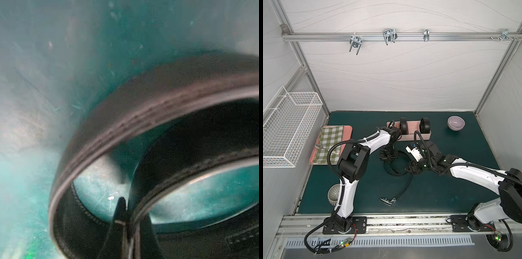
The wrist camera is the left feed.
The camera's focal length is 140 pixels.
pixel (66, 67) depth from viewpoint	6 centimetres
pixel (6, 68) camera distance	6 centimetres
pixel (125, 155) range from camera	9 centimetres
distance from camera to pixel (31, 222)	12 centimetres
